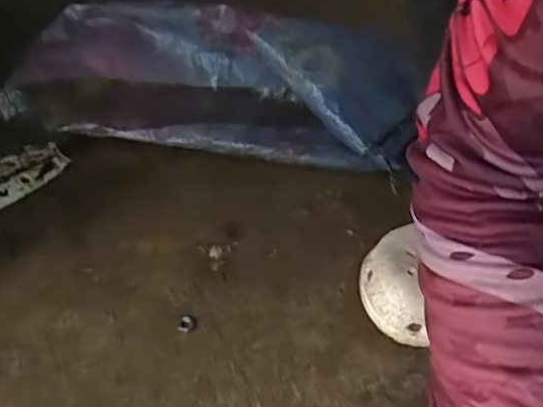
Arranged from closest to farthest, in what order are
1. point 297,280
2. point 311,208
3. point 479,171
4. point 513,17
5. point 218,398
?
point 513,17, point 479,171, point 218,398, point 297,280, point 311,208

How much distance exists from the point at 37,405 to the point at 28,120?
29.2 cm

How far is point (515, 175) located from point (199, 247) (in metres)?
0.309

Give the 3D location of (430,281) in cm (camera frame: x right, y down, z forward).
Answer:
(9.0, 4.4, 34.1)

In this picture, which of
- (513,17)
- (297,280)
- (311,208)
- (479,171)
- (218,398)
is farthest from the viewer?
(311,208)

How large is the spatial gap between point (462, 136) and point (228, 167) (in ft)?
1.103

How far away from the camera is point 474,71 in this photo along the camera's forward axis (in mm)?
298

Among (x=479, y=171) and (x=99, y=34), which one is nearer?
(x=479, y=171)

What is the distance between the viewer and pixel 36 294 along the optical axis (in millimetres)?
509

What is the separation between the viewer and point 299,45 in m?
0.601

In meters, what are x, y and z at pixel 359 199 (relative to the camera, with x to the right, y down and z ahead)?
(0.088, -0.004, 0.608)

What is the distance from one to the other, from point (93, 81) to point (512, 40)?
473mm

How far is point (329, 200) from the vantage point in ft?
2.005

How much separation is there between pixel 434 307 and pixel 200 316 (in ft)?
0.726

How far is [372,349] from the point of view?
0.478 metres

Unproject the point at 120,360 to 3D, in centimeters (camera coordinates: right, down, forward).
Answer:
(-11.6, 12.0, 46.2)

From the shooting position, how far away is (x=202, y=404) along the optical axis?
17.16 inches

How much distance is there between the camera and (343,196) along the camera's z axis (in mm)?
614

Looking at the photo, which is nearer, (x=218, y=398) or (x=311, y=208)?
(x=218, y=398)

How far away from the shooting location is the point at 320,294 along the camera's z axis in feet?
1.690

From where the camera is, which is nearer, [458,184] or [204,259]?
[458,184]

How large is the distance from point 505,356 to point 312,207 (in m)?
0.308

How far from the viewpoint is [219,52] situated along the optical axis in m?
0.662
